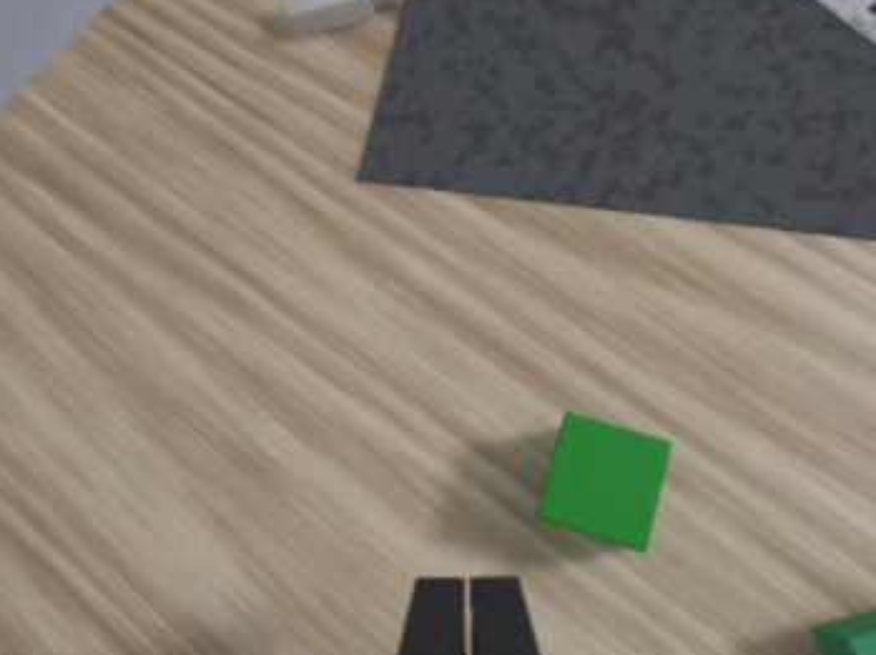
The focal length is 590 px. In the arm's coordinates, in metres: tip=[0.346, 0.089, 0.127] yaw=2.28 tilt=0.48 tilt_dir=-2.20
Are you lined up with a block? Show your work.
Block: pixel (603, 483)
Going straight down, the gripper lands at: (490, 584)
Gap right in the image: about 0.034 m
Gap up in the image: about 0.027 m
Image right, in the arm's axes = (cos(yaw), sin(yaw)) = (cos(2.28), sin(2.28)) = (-0.651, 0.759)
Image up, in the arm's axes = (-sin(yaw), cos(yaw)) = (-0.759, -0.651)
Move = gap right * image right + gap up * image up = 0.034 * (-0.651, 0.759) + 0.027 * (-0.759, -0.651) = (-0.043, 0.008) m
New position = tip + move = (0.346, 0.089) + (-0.043, 0.008) = (0.303, 0.097) m
Distance to move = sqrt((-0.043)^2 + 0.008^2) = 0.044 m
Lined up (within 0.02 m)? 0.044 >= 0.02, so no
